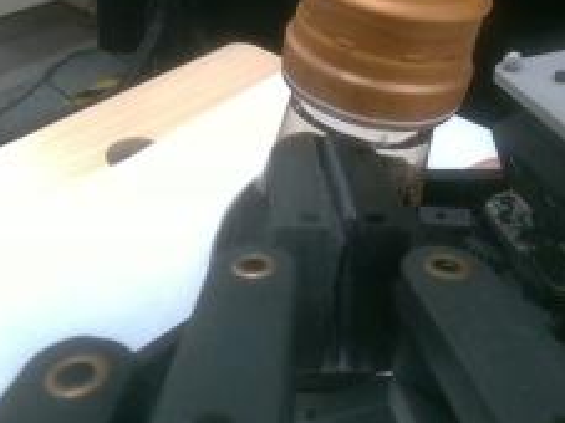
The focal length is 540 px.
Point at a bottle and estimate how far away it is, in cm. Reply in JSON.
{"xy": [382, 28], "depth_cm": 10.2}
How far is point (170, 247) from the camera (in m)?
0.357
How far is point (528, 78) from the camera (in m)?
0.162
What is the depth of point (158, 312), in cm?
31.6
